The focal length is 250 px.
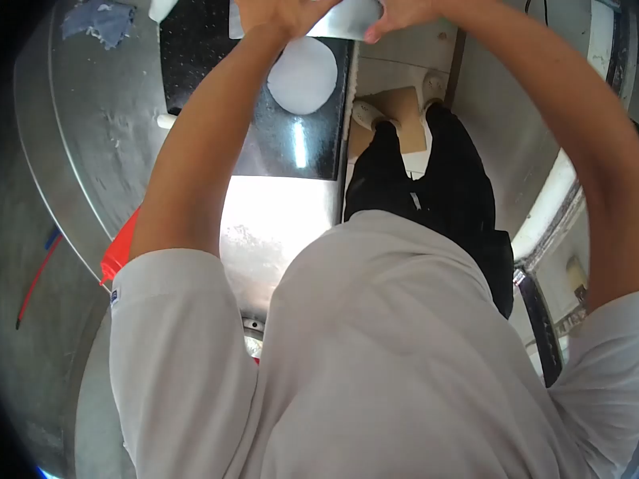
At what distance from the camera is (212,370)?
0.117 m

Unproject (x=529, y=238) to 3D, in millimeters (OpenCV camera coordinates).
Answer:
(531, -6, 457)

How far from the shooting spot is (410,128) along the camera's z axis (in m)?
1.129

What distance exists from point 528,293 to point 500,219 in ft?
0.744

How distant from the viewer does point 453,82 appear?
844 millimetres

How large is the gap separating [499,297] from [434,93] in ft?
3.365

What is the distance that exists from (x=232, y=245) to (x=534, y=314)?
0.818 metres

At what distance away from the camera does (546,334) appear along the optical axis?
371 millimetres

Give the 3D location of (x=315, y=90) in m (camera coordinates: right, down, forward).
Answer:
(-0.010, -0.214, 0.305)

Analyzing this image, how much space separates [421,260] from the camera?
31.2cm

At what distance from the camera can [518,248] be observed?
47.7 cm

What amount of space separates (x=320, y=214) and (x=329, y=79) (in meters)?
0.370

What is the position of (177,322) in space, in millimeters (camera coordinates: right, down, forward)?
(-80, 45, 115)

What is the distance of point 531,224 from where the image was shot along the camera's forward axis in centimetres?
43.4

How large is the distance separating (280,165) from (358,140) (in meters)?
1.082

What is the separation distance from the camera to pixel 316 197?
0.655m

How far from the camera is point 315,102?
0.320 meters
